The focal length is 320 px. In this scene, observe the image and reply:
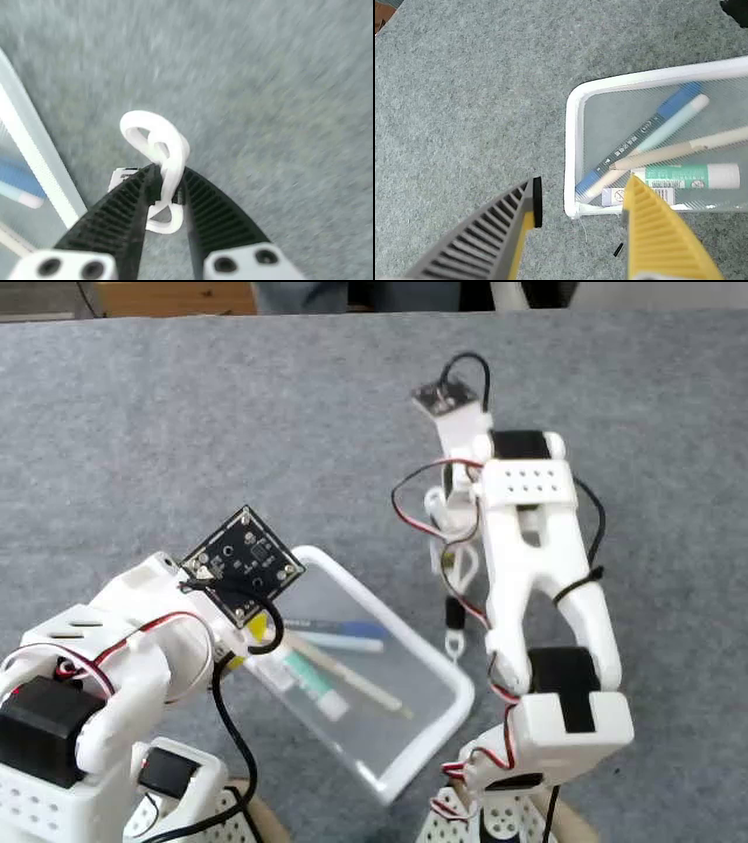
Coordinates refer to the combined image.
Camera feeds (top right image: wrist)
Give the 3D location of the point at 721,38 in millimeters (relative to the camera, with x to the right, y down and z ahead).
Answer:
(141, -89, 288)

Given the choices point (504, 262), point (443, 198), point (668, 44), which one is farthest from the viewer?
point (443, 198)

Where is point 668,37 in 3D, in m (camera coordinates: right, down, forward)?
(0.100, -0.096, 0.305)

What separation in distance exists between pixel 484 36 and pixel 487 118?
4.11 inches

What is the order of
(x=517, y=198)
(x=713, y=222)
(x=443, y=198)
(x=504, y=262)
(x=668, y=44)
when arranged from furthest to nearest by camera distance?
1. (x=443, y=198)
2. (x=668, y=44)
3. (x=713, y=222)
4. (x=517, y=198)
5. (x=504, y=262)

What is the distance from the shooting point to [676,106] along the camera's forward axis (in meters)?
0.284

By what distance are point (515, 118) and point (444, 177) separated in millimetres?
108

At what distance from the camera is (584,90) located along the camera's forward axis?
0.310m

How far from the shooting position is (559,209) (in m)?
0.307

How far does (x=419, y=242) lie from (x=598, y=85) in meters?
0.259

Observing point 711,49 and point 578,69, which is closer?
point 711,49

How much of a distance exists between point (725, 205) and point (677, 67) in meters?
0.121

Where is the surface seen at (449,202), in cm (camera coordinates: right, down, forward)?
(-12.4, 6.9, 35.4)

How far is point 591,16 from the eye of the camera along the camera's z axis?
0.338 metres

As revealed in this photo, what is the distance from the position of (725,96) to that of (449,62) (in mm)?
307

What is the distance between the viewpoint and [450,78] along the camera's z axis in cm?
39.0

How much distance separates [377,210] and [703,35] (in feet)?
1.331

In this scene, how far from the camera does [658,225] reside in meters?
0.102

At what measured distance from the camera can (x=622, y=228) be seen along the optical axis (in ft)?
0.933

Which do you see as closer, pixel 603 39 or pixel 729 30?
pixel 729 30

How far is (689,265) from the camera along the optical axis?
83 mm

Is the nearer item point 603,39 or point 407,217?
point 603,39

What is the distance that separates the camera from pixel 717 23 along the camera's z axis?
292mm
